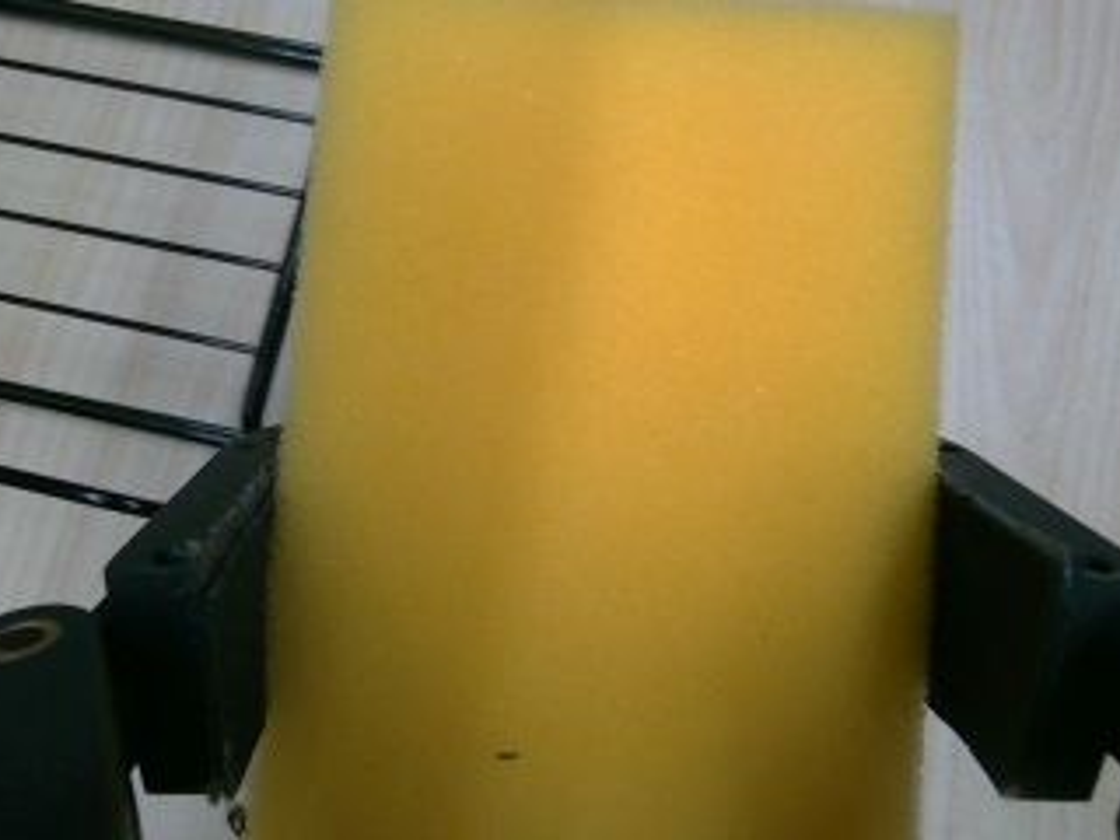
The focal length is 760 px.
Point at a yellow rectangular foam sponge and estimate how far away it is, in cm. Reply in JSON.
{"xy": [607, 449], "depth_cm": 7.3}
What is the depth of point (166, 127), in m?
0.202
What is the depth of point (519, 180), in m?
0.072
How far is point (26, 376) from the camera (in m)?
0.189
